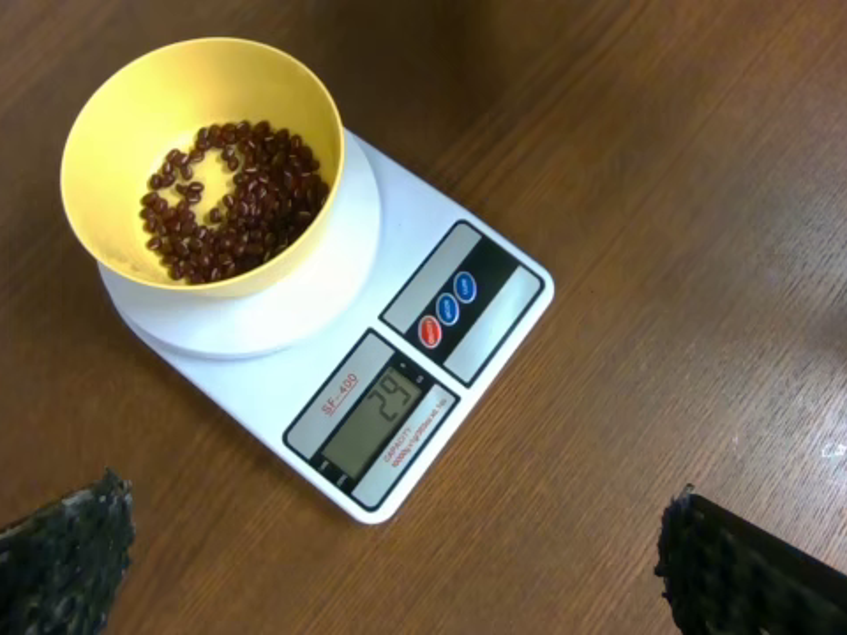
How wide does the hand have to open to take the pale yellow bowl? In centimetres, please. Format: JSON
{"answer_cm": 11.6}

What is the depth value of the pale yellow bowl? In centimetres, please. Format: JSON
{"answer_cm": 26.9}

